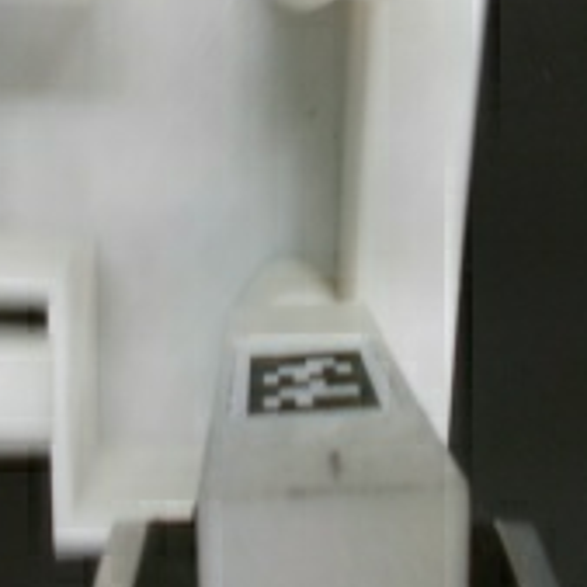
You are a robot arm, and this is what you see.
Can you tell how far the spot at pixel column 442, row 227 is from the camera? 12.6 cm.
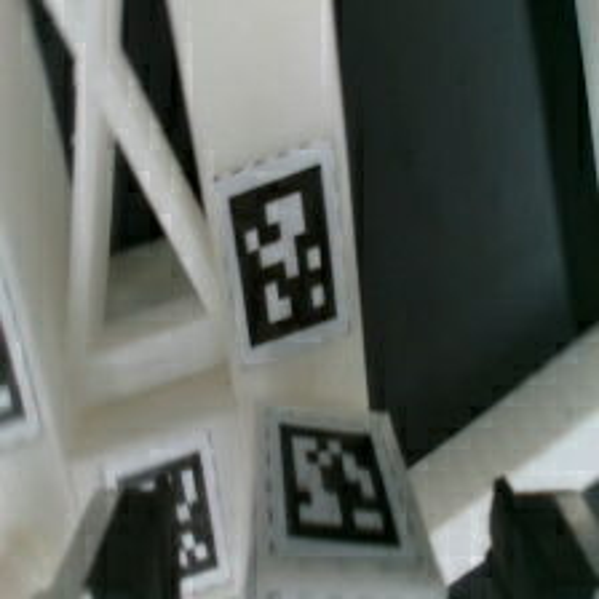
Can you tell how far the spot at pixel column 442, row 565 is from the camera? 20.2 cm.
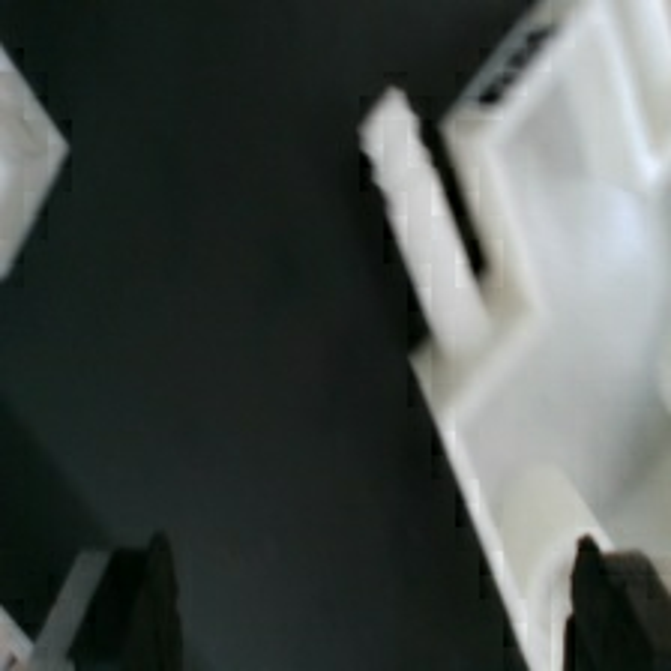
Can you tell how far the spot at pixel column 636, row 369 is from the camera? 17.3 cm.
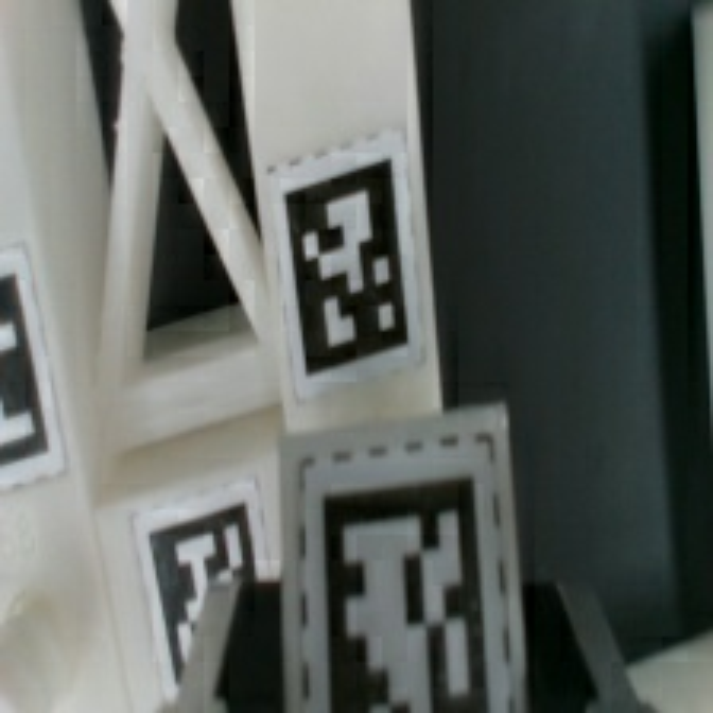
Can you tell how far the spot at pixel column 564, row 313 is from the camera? 19.8 cm.
